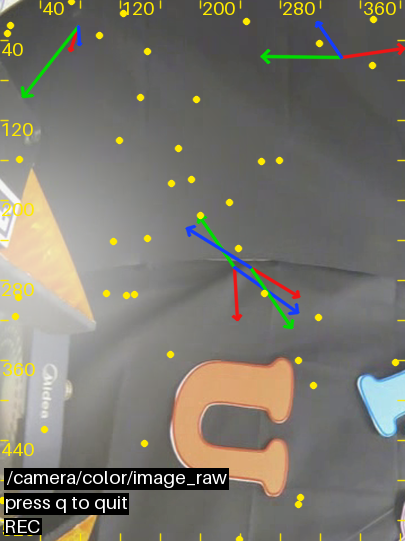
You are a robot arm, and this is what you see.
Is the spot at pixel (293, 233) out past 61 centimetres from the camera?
Yes.
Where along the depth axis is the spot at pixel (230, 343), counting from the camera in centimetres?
The distance between the lens and the spot at pixel (230, 343) is 87.7 centimetres.
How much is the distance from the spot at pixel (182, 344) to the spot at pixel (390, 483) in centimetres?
The segment joining the spot at pixel (182, 344) and the spot at pixel (390, 483) has a length of 68.1 centimetres.
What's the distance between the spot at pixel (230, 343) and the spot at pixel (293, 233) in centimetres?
As the crow flies, the spot at pixel (230, 343) to the spot at pixel (293, 233) is 34.0 centimetres.
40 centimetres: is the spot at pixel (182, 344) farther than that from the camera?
Yes.
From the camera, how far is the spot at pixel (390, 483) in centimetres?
The photo places the spot at pixel (390, 483) at a depth of 62.6 centimetres.
